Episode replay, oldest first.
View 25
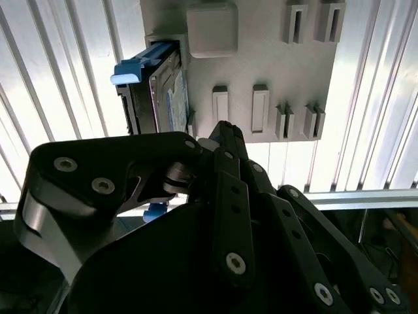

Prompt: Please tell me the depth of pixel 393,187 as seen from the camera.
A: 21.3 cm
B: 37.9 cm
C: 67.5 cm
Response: B: 37.9 cm

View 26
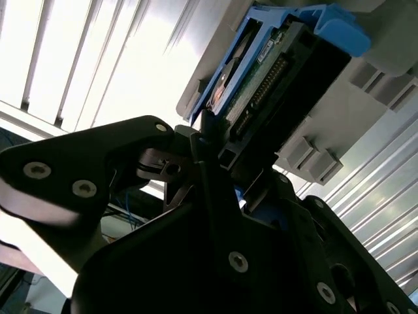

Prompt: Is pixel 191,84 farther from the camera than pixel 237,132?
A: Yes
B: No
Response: A: Yes

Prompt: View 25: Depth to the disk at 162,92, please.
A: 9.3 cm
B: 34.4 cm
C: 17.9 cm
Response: C: 17.9 cm

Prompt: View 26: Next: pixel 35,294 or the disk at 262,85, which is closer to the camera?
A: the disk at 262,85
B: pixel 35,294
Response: A: the disk at 262,85

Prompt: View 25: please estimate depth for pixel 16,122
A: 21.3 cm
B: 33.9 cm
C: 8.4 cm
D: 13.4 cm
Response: B: 33.9 cm

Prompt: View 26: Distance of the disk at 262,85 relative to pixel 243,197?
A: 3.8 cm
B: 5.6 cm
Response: B: 5.6 cm

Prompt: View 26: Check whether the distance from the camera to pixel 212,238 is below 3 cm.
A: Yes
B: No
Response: B: No

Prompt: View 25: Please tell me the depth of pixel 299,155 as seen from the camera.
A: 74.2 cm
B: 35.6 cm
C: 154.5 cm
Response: B: 35.6 cm

